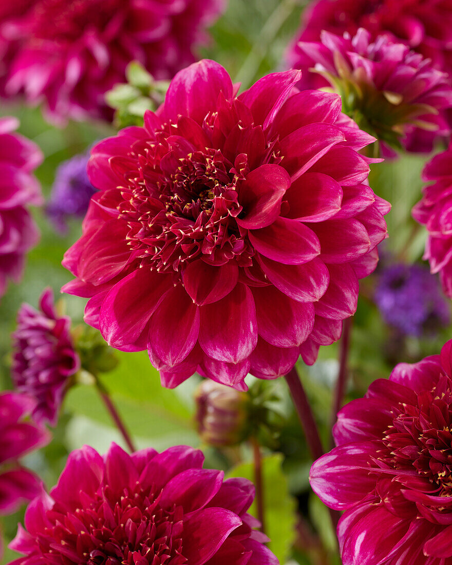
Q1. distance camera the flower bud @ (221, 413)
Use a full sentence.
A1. Measured from the camera, the flower bud @ (221, 413) is 37.1 cm away.

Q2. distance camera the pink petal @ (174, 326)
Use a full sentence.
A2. The scene depth at the pink petal @ (174, 326) is 28.7 cm.

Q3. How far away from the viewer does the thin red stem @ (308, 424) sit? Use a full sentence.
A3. The distance from the camera to the thin red stem @ (308, 424) is 32.4 cm.

